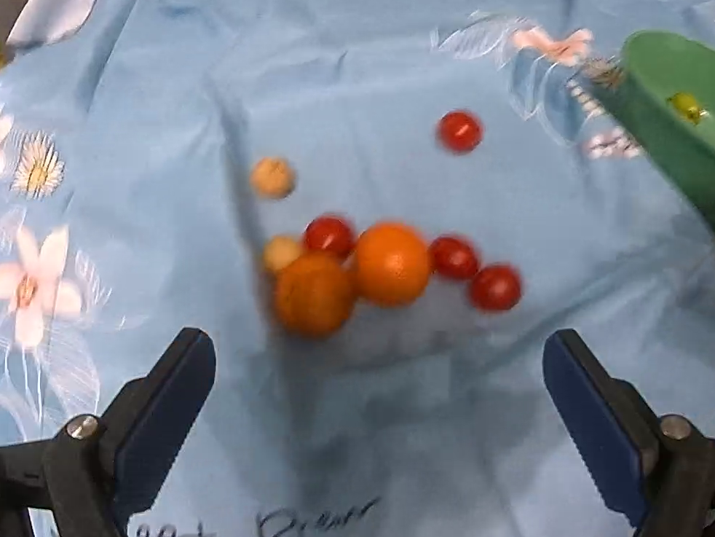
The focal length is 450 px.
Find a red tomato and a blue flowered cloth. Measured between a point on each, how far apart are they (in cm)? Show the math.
Red tomato: pixel (494, 290), depth: about 22.9 cm
Blue flowered cloth: pixel (381, 503), depth: about 15.4 cm
Gap in the image plane: about 9.7 cm
Depth gap = 22.9 - 15.4 = 7.5 cm
Straight-line distance = sqrt(gap in the image plane^2 + depth gap^2) = sqrt(9.7^2 + 7.5^2) = 12.3 cm
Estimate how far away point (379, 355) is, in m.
0.22
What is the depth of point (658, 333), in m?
0.22
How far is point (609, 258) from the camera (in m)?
0.26
